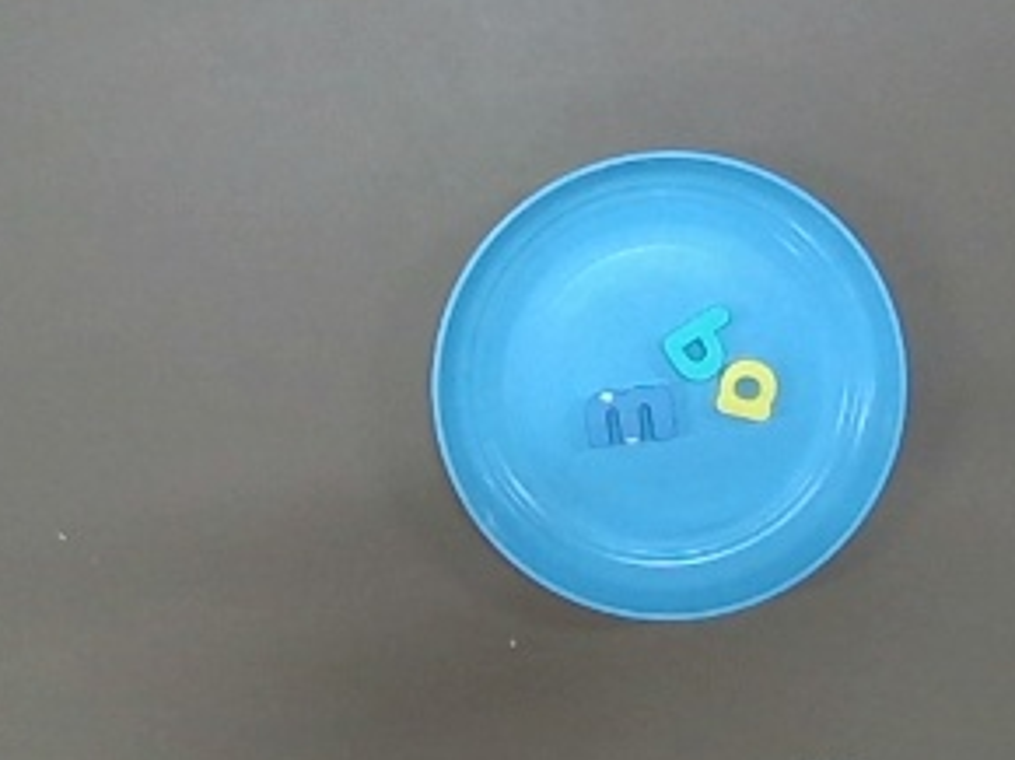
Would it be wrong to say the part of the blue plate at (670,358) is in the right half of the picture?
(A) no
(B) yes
A
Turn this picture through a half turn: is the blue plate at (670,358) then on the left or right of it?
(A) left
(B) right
A
